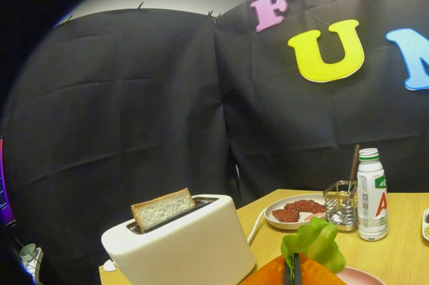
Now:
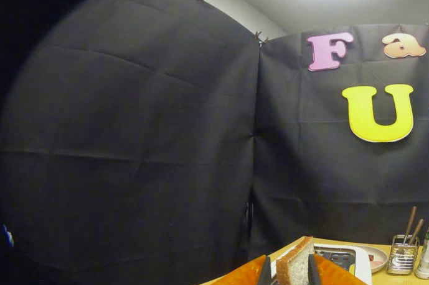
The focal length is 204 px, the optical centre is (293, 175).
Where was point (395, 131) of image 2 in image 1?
[345, 66]
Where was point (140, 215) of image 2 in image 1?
[132, 193]
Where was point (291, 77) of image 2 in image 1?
[242, 42]
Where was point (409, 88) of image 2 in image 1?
[354, 22]
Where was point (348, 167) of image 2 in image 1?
[305, 115]
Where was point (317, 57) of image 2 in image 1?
[261, 18]
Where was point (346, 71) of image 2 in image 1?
[290, 22]
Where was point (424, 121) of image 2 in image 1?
[380, 51]
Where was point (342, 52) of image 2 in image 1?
[283, 7]
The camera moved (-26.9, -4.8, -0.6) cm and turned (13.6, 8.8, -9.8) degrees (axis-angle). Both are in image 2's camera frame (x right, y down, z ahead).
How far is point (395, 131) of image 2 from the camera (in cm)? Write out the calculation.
Match in image 1: (345, 66)
Lens distortion: too large to triangulate
Depth ≈ 74.4 cm
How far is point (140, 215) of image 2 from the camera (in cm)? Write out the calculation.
Match in image 1: (132, 193)
Lens distortion: too large to triangulate
Depth ≈ 51.6 cm
